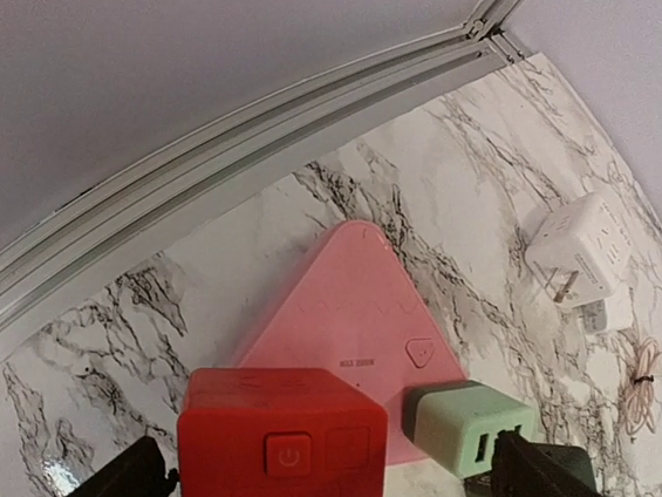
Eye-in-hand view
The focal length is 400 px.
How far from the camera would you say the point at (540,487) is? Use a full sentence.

The point at (540,487) sits 6.6 centimetres from the camera.

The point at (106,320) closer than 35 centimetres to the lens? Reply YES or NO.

YES

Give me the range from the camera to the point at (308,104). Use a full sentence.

The point at (308,104) has a depth from the camera of 28.3 centimetres.

